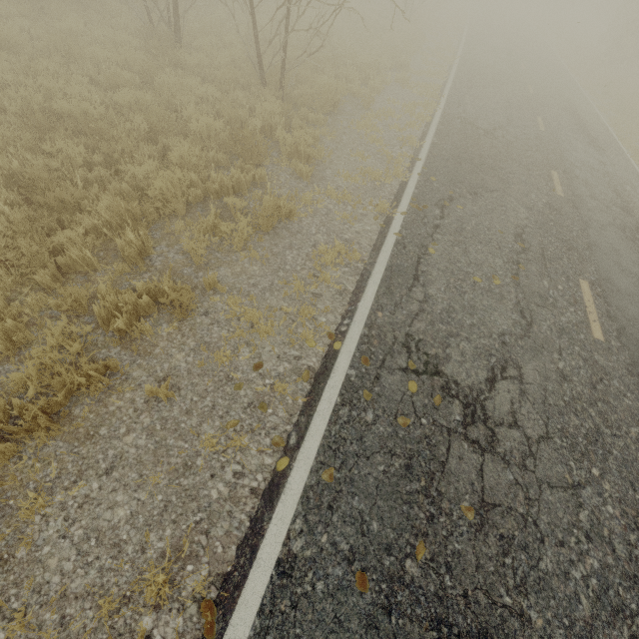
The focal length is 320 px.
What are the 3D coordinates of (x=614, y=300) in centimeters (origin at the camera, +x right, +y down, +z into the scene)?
(540, -36, 585)

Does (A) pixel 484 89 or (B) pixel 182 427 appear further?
(A) pixel 484 89

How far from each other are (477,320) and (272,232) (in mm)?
3611

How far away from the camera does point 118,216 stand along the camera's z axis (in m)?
4.73

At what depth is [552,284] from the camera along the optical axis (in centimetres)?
575

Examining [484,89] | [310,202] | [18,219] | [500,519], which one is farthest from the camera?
[484,89]

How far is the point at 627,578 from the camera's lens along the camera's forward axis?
306cm

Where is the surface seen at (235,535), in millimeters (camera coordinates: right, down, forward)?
(-750, 1921, 2840)

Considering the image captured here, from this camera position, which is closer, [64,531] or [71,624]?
[71,624]

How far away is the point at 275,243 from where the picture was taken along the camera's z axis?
17.5 feet

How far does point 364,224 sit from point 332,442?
4.24 m

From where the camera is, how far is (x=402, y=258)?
550cm

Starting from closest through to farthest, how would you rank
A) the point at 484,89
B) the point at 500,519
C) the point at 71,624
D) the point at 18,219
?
the point at 71,624
the point at 500,519
the point at 18,219
the point at 484,89

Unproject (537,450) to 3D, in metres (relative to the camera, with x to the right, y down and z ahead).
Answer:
(2.52, 1.52, 3.69)

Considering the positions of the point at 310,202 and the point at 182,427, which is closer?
the point at 182,427

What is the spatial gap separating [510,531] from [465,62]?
20.4 m

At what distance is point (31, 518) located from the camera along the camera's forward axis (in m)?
2.63

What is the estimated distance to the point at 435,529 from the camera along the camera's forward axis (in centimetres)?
302

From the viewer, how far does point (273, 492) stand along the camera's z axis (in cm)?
305

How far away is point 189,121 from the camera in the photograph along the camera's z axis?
6824 millimetres

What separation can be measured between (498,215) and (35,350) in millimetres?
8017

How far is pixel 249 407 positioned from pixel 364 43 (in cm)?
1657
